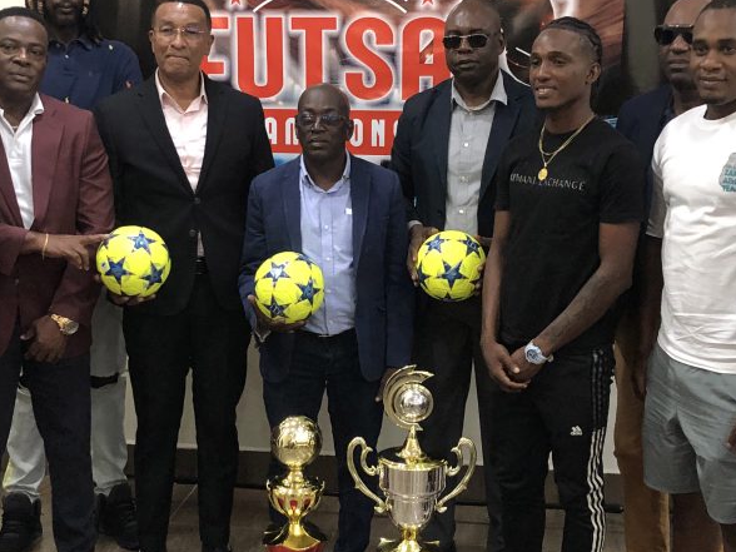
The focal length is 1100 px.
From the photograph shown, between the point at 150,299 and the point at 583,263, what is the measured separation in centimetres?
129

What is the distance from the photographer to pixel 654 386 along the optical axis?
2.90m

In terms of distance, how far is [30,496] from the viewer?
390 centimetres

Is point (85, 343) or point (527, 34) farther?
point (527, 34)

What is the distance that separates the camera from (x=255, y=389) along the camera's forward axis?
14.6 feet

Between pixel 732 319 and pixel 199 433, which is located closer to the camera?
pixel 732 319

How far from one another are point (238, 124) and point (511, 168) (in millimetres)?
894

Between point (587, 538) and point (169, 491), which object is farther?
point (169, 491)

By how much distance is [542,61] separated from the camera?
277 cm

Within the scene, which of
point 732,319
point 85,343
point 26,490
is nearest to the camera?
point 732,319

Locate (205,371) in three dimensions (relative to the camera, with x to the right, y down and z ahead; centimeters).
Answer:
(-51, 30, 340)

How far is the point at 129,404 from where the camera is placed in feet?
14.8

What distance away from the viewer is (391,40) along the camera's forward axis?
4.05 metres

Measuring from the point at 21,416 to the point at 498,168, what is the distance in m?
2.04

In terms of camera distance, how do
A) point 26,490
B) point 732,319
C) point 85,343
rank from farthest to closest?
point 26,490
point 85,343
point 732,319

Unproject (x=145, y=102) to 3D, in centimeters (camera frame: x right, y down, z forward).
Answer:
(-67, -52, 330)

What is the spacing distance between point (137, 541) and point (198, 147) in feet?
4.71

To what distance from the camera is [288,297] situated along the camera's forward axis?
2.97 meters

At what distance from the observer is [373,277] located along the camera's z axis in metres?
3.17

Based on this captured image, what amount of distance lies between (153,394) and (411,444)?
38.4 inches

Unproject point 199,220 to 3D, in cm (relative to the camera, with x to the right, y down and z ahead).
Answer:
(-51, -17, 330)

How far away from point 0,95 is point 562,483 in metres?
1.90

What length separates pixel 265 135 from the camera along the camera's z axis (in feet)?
11.3
